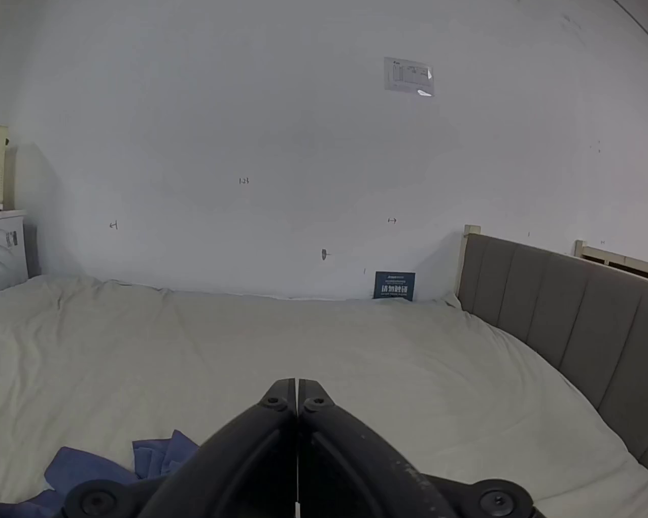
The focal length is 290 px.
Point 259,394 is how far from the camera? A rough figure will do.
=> 0.51 m
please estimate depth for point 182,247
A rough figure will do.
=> 1.12 m
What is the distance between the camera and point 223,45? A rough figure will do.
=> 0.98 m
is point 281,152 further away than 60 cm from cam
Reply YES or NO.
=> YES
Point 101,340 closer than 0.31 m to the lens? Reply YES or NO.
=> NO
